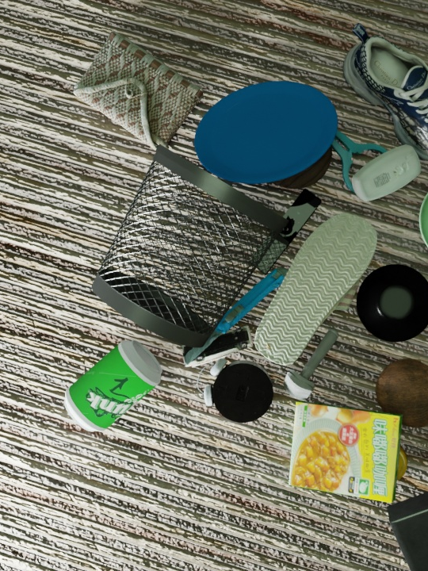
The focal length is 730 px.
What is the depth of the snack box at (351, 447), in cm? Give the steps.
Opposite edges: (291, 445), (398, 459)
True size across the view ≈ 16.5 cm
Apparent size = sqrt((398 - 291)^2 + (459 - 445)^2) = 108 px
Depth = focal length * true size / apparent size = 730 * 16.5 / 108 = 111.5 cm
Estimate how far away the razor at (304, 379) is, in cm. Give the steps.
Opposite edges: (331, 328), (298, 399)
True size across the view ≈ 12.2 cm
Apparent size = sqrt((331 - 298)^2 + (399 - 328)^2) = 78 px
Depth = focal length * true size / apparent size = 730 * 12.2 / 78 = 114.2 cm
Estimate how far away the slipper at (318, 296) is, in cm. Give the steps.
Opposite edges: (362, 218), (263, 356)
True size across the view ≈ 26.8 cm
Apparent size = sqrt((362 - 263)^2 + (356 - 218)^2) = 170 px
Depth = focal length * true size / apparent size = 730 * 26.8 / 170 = 115.1 cm
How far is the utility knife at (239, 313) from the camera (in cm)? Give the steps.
Opposite edges: (183, 362), (285, 269)
True size across the view ≈ 21.7 cm
Apparent size = sqrt((285 - 183)^2 + (362 - 269)^2) = 138 px
Depth = focal length * true size / apparent size = 730 * 21.7 / 138 = 114.8 cm
